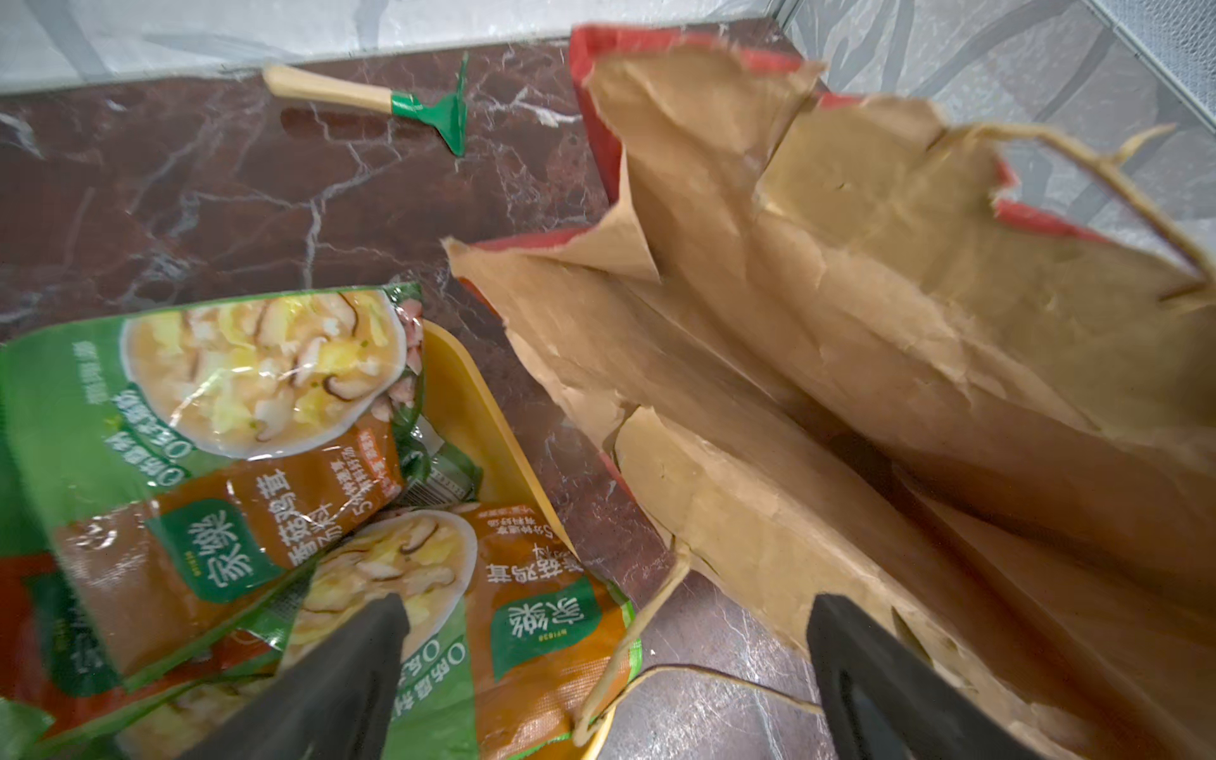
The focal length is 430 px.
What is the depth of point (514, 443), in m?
0.238
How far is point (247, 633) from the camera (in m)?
0.197
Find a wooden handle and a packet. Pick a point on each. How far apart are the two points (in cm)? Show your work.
Wooden handle: at (293, 83), depth ~ 33.2 cm
Packet: at (200, 429), depth ~ 16.9 cm
Gap across the image ~ 24.8 cm
Depth gap = 33.2 - 16.9 = 16.3 cm
Total distance = sqrt(gap across the image**2 + depth gap**2) = sqrt(24.8**2 + 16.3**2) = 29.7 cm
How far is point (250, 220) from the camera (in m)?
0.307
